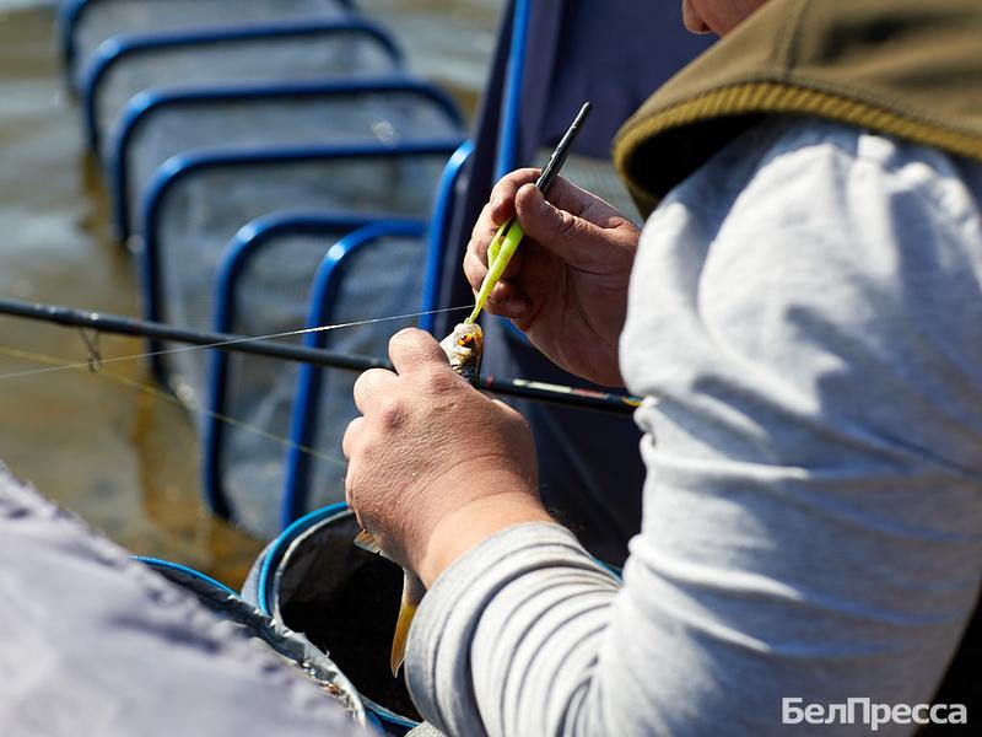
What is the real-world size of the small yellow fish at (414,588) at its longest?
210 mm

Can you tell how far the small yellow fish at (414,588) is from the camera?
999 mm

